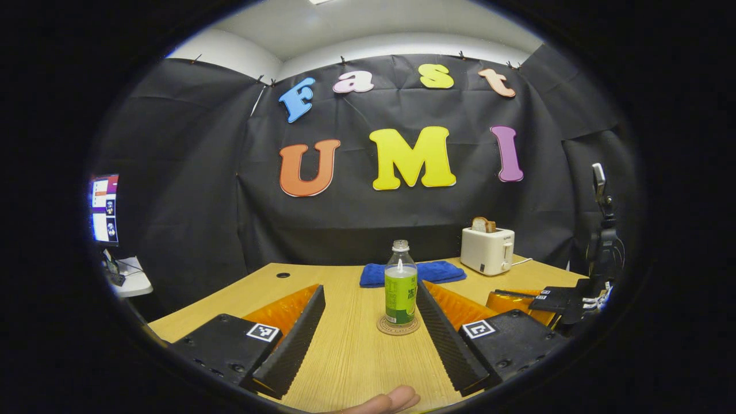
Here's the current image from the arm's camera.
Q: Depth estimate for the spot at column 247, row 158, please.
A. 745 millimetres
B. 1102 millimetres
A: A
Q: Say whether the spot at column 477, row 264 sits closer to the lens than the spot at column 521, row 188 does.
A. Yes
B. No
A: A
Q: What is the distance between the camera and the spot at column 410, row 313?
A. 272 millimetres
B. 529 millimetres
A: A
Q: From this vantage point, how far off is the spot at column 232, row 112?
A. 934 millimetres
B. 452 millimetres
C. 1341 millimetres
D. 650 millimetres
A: D
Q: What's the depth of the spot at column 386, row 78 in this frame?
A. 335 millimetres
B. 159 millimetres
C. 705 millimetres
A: C
